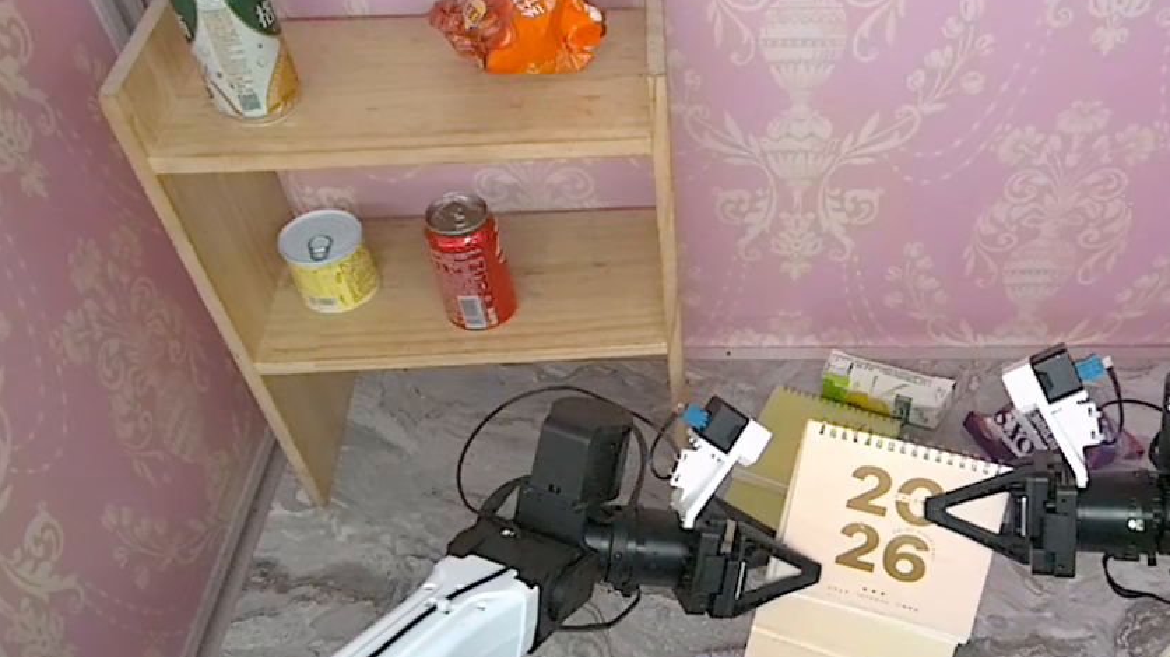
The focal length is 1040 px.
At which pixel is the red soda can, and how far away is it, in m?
(473, 257), 0.883 m
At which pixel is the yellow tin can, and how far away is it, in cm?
(327, 253), 93.8 cm
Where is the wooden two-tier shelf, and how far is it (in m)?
(371, 95), 0.821 m
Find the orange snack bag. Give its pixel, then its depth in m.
(550, 25), 0.782 m
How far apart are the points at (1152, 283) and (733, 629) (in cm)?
63.1
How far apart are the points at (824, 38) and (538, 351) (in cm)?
39.0
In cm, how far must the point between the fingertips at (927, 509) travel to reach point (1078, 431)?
11.7
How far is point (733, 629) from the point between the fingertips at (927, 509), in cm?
32.3
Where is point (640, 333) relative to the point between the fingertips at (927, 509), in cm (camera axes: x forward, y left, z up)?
20.4, 22.4, 15.0
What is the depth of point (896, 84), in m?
0.991
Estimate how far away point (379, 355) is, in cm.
94.1
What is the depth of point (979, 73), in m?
0.983
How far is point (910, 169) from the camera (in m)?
1.069
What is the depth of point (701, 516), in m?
0.736
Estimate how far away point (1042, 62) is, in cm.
97.5
